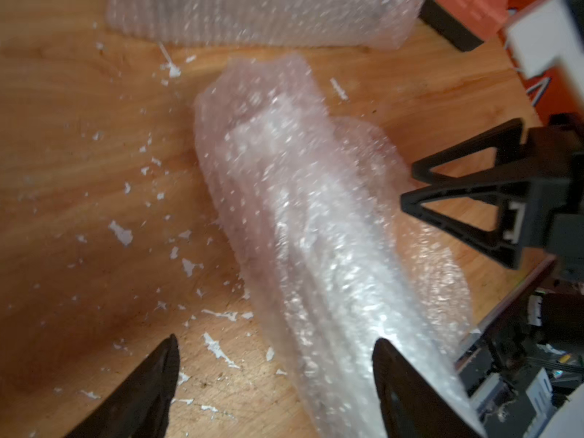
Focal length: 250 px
Query: What's the camera depth reading for the surface at (38, 346), in mm? Answer in a sentence.
Result: Seen from the camera, the surface at (38, 346) lies at a depth of 147 millimetres.
Query: What's the camera depth reading for the surface at (567, 185), in mm? Answer in a sentence.
Result: Seen from the camera, the surface at (567, 185) lies at a depth of 146 millimetres.
Query: What's the camera depth reading for the surface at (119, 395), in mm? Answer in a sentence.
Result: Seen from the camera, the surface at (119, 395) lies at a depth of 66 millimetres.
Query: What's the camera depth reading for the surface at (130, 370), in mm? Answer in a sentence.
Result: Seen from the camera, the surface at (130, 370) lies at a depth of 164 millimetres.
Query: What's the camera depth reading for the surface at (112, 266), in mm? Answer in a sentence.
Result: Seen from the camera, the surface at (112, 266) lies at a depth of 168 millimetres.
